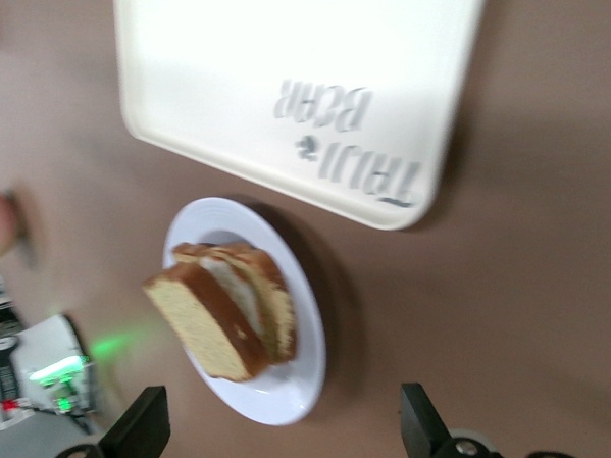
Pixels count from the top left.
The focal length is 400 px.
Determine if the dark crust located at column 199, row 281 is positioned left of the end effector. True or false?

True

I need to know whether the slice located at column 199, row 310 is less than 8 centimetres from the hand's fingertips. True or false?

False

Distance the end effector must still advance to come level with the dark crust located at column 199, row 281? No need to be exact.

14 centimetres

